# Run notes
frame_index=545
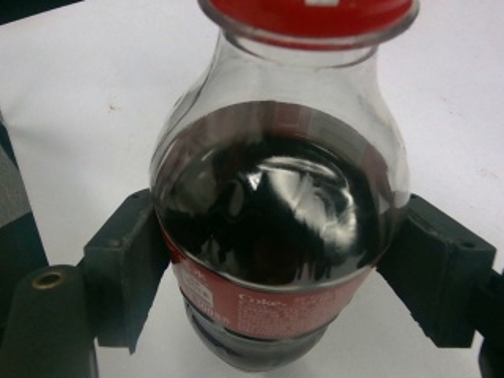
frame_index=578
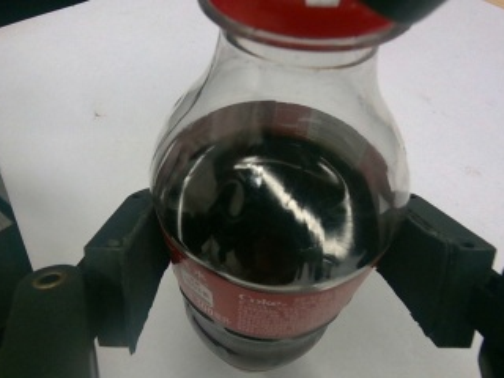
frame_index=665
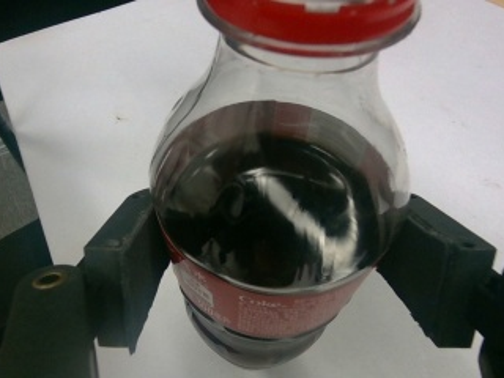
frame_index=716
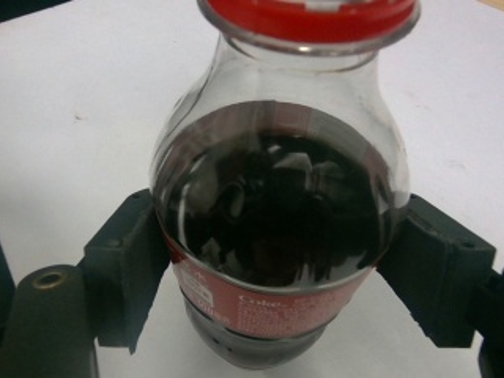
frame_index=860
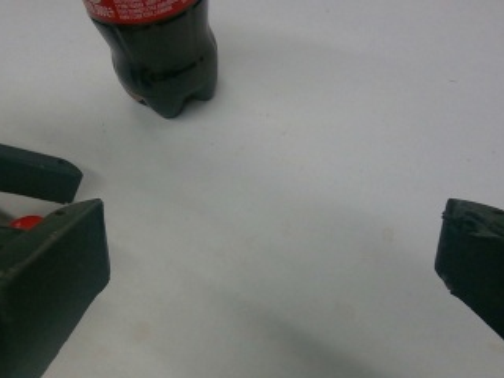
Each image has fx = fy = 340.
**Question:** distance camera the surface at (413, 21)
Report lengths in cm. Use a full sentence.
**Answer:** The z-distance from the camera to the surface at (413, 21) is 25.0 cm.

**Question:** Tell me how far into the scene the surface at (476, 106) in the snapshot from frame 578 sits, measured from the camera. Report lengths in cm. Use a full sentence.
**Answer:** The estimated depth of the surface at (476, 106) in the snapshot from frame 578 from the camera is 27.5 cm.

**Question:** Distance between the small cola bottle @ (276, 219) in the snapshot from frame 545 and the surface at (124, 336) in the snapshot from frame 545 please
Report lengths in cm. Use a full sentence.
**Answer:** distance from the small cola bottle @ (276, 219) in the snapshot from frame 545 to the surface at (124, 336) in the snapshot from frame 545 is roughly 4.1 cm

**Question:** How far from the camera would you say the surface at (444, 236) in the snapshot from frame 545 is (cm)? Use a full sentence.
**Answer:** The depth of the surface at (444, 236) in the snapshot from frame 545 is 7.8 cm.

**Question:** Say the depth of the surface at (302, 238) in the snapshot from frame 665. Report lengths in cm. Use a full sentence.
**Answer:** Measured from the camera, the surface at (302, 238) in the snapshot from frame 665 is 6.9 cm away.

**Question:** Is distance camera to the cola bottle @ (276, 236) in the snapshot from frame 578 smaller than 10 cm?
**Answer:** Yes

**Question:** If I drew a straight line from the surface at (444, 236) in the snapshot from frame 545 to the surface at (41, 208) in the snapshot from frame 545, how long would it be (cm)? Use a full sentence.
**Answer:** The distance of the surface at (444, 236) in the snapshot from frame 545 from the surface at (41, 208) in the snapshot from frame 545 is about 23.5 cm.

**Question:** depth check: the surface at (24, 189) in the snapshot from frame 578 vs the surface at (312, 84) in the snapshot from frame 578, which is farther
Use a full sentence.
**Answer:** As for the surface at (24, 189) in the snapshot from frame 578 and the surface at (312, 84) in the snapshot from frame 578, the farther away is the surface at (24, 189) in the snapshot from frame 578.

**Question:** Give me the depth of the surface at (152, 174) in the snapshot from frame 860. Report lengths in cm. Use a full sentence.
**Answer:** From where the picture was taken, the surface at (152, 174) in the snapshot from frame 860 is about 18.7 cm away.

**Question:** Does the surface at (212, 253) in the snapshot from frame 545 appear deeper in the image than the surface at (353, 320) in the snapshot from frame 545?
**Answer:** No

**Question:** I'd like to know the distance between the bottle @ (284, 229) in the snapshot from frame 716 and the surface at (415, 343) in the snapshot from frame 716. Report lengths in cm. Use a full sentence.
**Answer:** distance from the bottle @ (284, 229) in the snapshot from frame 716 to the surface at (415, 343) in the snapshot from frame 716 is roughly 14.6 cm

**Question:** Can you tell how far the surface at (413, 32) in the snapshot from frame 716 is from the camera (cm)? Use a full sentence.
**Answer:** The estimated depth of the surface at (413, 32) in the snapshot from frame 716 from the camera is 33.0 cm.

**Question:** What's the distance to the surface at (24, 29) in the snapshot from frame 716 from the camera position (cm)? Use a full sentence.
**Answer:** The camera is separated from the surface at (24, 29) in the snapshot from frame 716 by 34.7 cm.

